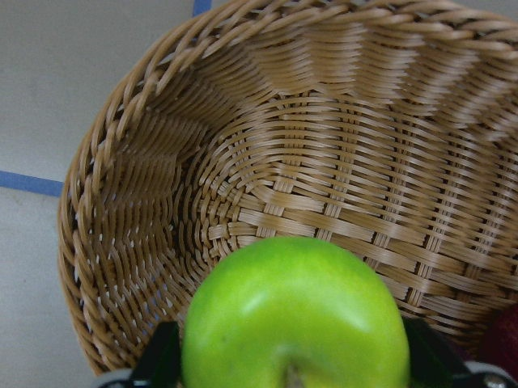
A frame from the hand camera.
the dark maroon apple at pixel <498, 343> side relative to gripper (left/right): right
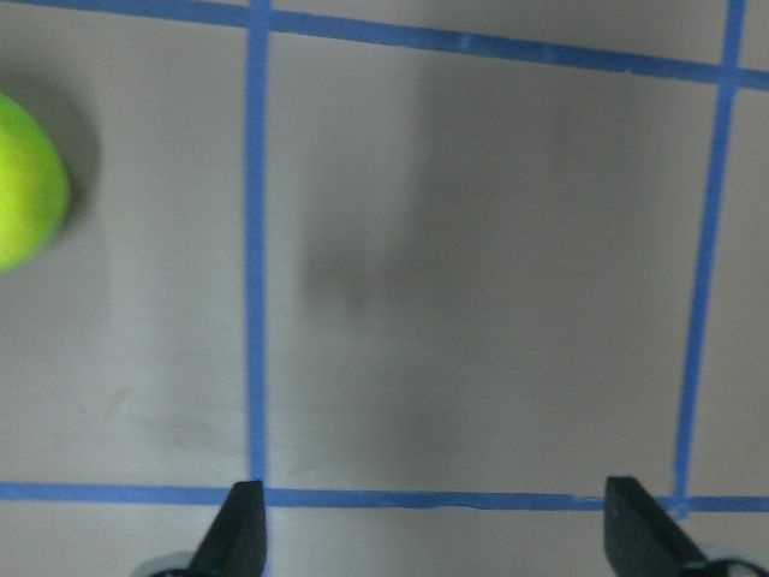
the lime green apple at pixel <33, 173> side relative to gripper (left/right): left
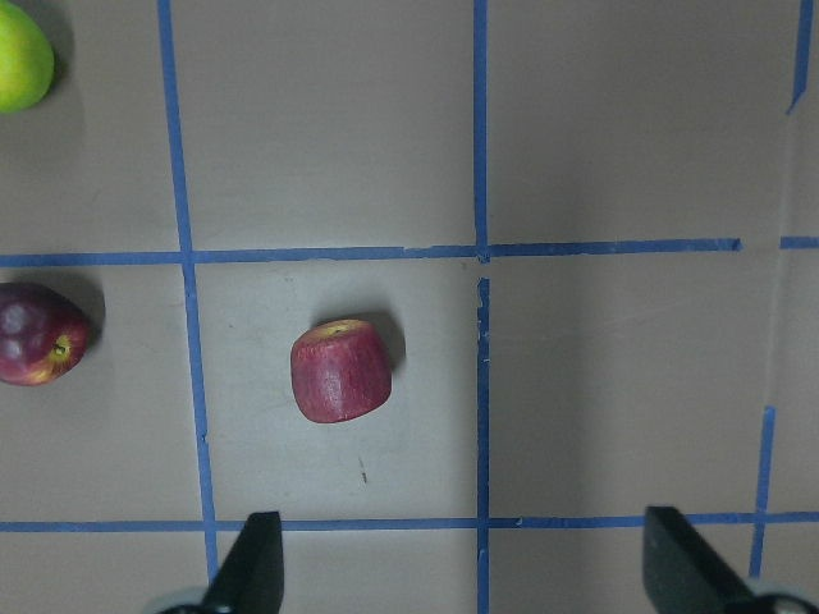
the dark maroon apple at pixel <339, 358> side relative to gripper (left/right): left
